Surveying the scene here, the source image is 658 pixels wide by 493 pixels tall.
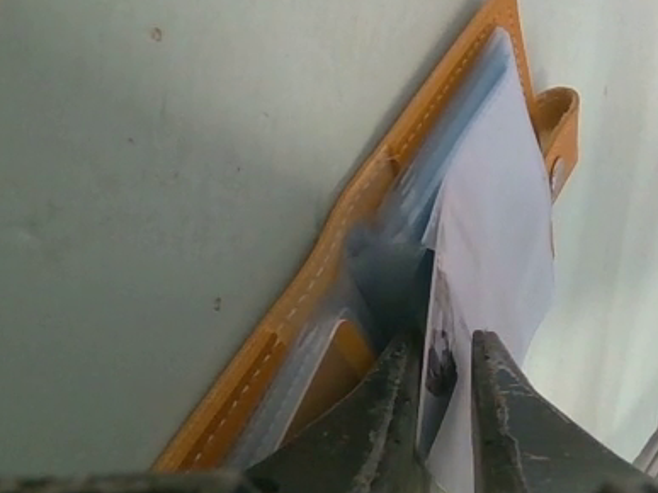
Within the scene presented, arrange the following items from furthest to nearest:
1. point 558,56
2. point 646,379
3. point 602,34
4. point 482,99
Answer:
point 646,379, point 602,34, point 558,56, point 482,99

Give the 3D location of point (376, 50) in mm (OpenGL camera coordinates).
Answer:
(9, 36, -135)

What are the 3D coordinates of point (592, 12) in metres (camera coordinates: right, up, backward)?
(0.087, 0.077, -0.230)

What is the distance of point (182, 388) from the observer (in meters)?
0.11

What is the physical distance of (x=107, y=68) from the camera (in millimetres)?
92

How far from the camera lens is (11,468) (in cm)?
9.2

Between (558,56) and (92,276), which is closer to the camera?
(92,276)

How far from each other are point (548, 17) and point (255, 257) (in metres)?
0.13

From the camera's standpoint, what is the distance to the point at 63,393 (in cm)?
9.6

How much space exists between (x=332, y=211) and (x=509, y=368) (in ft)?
0.14

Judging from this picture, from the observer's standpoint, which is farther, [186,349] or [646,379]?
[646,379]

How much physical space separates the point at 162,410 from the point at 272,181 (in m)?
0.04

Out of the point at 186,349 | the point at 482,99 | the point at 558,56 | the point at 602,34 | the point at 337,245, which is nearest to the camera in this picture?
the point at 186,349

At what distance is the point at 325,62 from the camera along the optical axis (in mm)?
125

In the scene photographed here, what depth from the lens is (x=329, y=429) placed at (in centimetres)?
9.4

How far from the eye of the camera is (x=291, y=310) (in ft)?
0.41

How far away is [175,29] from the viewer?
0.10m

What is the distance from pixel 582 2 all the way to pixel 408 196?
0.12 metres

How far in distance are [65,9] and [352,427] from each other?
59 millimetres

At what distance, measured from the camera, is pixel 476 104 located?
159 millimetres

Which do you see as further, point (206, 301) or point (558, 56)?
point (558, 56)

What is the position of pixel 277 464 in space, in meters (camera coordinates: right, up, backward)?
(-0.005, -0.024, -0.083)
